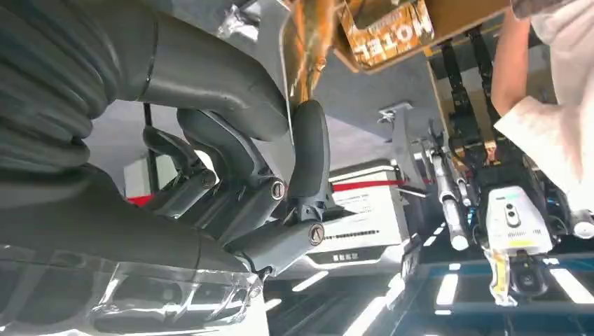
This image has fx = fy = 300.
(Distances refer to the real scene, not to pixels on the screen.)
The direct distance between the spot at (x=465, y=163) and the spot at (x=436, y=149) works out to 8 inches.
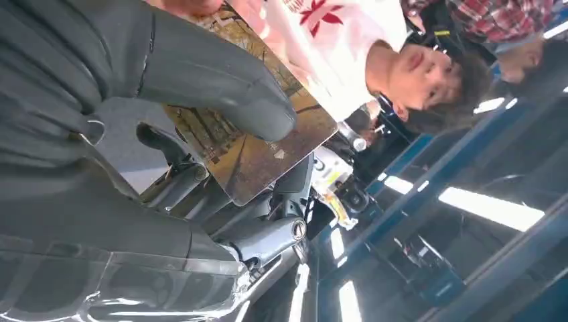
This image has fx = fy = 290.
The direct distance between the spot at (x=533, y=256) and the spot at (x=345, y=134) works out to 63 inches.
